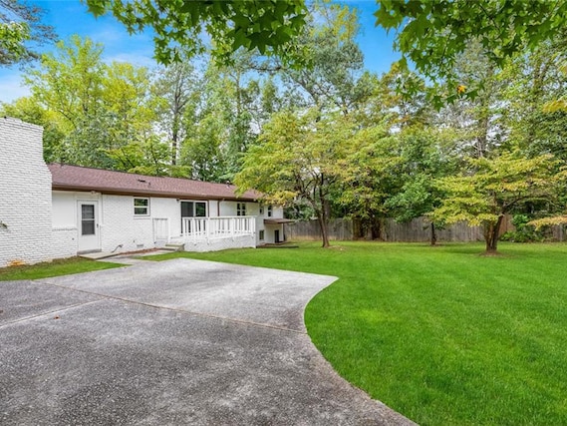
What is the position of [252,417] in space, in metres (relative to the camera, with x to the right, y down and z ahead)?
(-0.21, 1.38, 2.14)

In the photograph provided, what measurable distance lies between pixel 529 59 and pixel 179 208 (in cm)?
1492

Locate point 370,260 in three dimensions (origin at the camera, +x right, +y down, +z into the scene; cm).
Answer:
(267, 147, 964)

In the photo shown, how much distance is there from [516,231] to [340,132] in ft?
37.9

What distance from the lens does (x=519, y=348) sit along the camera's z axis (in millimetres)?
3244

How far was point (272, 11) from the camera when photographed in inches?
81.4

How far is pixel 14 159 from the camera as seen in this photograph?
8.43 meters

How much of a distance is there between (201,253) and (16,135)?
6159 millimetres

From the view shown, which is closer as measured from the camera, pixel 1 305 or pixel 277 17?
pixel 277 17

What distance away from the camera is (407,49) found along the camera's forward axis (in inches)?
109

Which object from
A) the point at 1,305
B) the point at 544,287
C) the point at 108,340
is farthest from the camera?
the point at 544,287

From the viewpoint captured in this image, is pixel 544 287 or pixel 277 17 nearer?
pixel 277 17

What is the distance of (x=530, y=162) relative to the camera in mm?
9632

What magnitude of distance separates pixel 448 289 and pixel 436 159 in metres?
12.9

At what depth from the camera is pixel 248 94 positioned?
2478cm

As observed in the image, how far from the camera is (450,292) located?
221 inches

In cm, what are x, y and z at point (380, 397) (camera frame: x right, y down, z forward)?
(73, 139, 237)

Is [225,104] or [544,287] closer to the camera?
[544,287]

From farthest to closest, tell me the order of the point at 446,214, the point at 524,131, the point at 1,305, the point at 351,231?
the point at 351,231 → the point at 524,131 → the point at 446,214 → the point at 1,305

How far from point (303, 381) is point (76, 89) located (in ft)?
91.0

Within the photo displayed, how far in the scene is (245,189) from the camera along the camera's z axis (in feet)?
46.1

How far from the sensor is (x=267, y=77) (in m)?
24.0

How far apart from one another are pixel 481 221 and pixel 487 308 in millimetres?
7729
